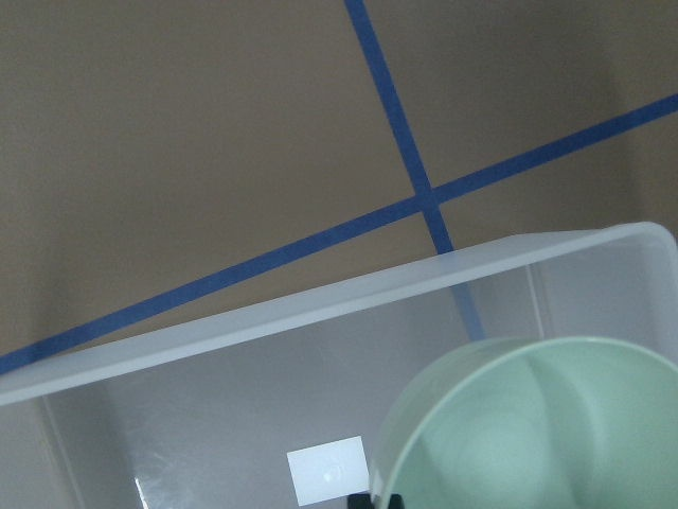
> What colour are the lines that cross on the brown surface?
Blue
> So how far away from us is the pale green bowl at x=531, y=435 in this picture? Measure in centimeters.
21.2
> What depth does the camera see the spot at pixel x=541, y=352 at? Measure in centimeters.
20.7
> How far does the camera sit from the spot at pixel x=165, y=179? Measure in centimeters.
27.1
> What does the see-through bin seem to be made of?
Translucent plastic
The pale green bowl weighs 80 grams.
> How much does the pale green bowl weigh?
The pale green bowl weighs 80 grams.
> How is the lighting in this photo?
The lighting is rather dim and muted.
